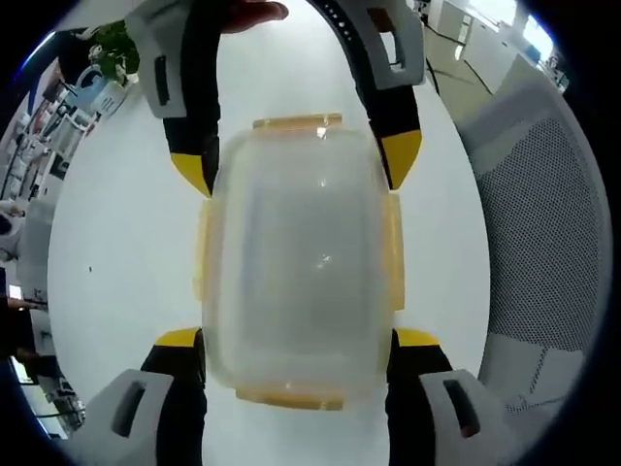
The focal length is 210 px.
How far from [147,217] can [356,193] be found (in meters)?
0.263

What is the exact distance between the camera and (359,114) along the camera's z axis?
0.678 ft

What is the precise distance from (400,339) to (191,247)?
0.206 m

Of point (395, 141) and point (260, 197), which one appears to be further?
point (260, 197)

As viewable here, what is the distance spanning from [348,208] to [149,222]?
24.8cm

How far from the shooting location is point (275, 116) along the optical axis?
0.220 meters

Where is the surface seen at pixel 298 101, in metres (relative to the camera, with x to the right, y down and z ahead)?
(-0.010, -0.170, 0.222)

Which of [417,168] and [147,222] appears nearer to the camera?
[417,168]

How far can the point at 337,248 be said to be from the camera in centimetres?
12.5

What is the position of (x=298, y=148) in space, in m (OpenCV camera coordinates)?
(-0.006, -0.063, 0.139)

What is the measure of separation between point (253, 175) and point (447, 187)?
19.0 cm

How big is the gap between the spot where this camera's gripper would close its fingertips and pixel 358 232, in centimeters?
6.3

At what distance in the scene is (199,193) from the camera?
20.9 centimetres

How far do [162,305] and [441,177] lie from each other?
34.2 cm

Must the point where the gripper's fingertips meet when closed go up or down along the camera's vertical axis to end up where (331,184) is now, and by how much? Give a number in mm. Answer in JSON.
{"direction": "up", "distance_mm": 84}

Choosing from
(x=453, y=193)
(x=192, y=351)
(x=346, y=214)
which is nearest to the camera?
(x=192, y=351)

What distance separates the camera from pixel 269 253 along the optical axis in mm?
133

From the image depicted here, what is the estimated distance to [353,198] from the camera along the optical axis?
0.130m

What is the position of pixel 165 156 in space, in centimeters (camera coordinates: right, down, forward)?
(-20.9, -11.6, 23.7)

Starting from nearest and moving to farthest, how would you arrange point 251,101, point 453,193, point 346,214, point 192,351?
point 192,351 → point 346,214 → point 453,193 → point 251,101

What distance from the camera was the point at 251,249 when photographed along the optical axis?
135mm

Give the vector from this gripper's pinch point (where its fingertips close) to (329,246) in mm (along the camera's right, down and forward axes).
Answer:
(17, -44, 2)

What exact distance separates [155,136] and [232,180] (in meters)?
0.269

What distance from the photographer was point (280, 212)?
0.137m

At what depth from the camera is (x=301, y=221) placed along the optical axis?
13.3cm

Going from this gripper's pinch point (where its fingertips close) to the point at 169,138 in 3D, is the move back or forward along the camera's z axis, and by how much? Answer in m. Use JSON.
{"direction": "back", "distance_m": 0.046}

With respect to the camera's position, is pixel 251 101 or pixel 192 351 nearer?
pixel 192 351
